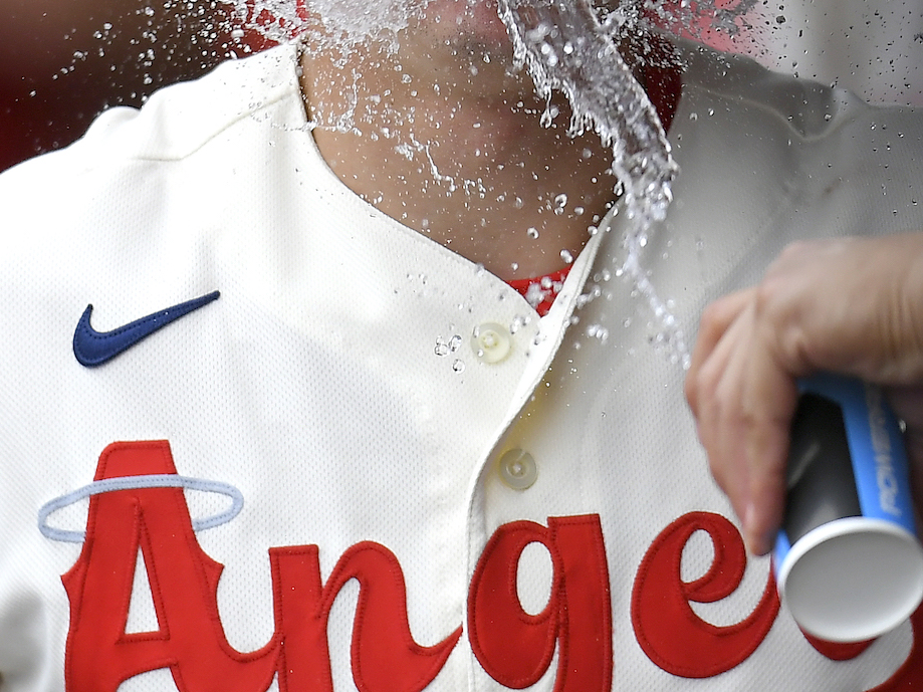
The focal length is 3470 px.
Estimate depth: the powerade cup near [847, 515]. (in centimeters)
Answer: 125 centimeters
